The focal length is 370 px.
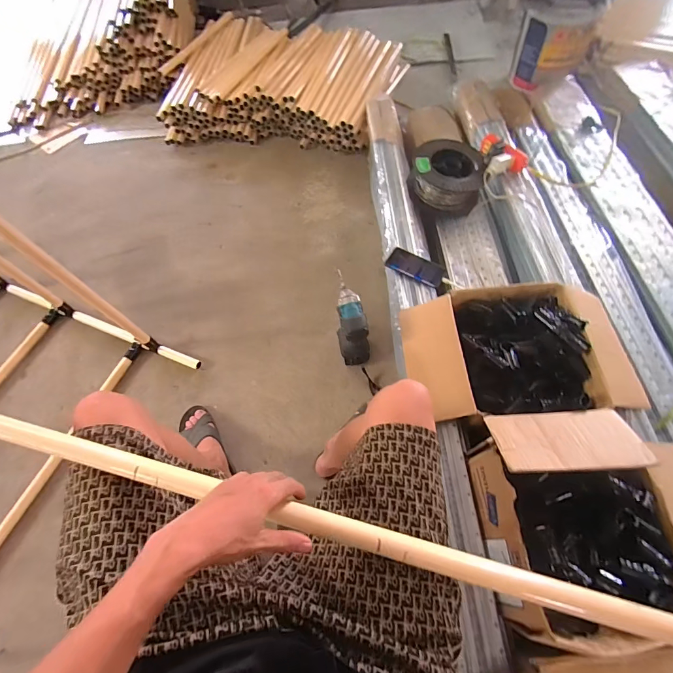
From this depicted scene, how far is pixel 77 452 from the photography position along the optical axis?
0.45 metres

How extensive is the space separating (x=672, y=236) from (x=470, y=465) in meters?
0.95

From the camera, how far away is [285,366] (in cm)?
110.9

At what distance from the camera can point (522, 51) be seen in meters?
1.45

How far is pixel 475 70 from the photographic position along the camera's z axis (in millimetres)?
1692

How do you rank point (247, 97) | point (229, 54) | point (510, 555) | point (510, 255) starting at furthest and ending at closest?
1. point (229, 54)
2. point (247, 97)
3. point (510, 255)
4. point (510, 555)

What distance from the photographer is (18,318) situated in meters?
1.27

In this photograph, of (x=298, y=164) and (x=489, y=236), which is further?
(x=298, y=164)

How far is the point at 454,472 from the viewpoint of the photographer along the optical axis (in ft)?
2.57

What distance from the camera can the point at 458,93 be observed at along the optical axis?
1.38m

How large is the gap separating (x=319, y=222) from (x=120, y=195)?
2.794 feet

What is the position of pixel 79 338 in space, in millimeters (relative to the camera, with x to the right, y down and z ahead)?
(-833, 7, 1195)

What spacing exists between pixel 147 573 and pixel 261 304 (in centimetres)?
93.1

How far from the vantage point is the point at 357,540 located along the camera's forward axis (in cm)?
41.5

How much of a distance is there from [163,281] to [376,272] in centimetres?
73.6

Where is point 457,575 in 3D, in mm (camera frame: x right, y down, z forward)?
(132, 260, 401)

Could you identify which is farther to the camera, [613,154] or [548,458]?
[613,154]

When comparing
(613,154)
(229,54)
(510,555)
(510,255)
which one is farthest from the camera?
(229,54)

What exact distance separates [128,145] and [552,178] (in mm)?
1704

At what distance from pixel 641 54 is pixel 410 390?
1.80m

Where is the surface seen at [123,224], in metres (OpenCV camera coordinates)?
(-0.838, -0.441, 1.453)

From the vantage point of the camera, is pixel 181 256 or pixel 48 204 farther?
pixel 48 204

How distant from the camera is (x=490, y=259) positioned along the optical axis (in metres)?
1.10
